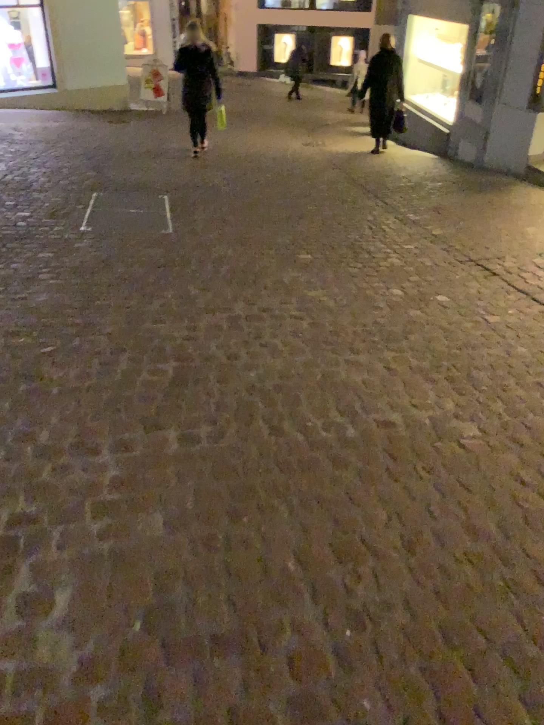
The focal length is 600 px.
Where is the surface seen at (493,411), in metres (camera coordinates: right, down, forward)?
(0.90, 0.23, 2.44)

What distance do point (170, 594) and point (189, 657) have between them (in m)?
0.18

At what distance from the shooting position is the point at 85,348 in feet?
8.81

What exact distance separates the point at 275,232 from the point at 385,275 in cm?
107

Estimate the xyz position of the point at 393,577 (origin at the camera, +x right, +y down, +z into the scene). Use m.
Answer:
(0.33, 0.60, 1.61)

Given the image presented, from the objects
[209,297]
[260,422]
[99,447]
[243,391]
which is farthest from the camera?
[209,297]

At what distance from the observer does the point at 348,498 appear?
1891mm

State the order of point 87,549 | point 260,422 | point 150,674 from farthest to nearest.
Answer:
point 260,422 → point 87,549 → point 150,674

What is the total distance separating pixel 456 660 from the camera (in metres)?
1.40

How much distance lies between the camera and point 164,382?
2.47m

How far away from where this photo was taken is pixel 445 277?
392 centimetres

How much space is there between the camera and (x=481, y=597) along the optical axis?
5.15 ft

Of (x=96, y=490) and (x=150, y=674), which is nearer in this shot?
(x=150, y=674)

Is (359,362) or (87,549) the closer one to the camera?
(87,549)

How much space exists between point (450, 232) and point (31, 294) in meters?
3.30

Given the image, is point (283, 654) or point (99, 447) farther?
point (99, 447)

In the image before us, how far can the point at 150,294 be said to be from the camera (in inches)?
130

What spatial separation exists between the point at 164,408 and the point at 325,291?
4.98 ft

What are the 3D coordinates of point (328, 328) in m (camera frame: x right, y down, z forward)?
(0.29, -0.13, 3.04)

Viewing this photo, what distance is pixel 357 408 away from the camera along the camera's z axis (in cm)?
239

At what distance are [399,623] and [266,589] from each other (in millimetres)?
341

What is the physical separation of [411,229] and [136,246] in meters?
2.23

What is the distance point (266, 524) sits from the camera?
1.76 meters
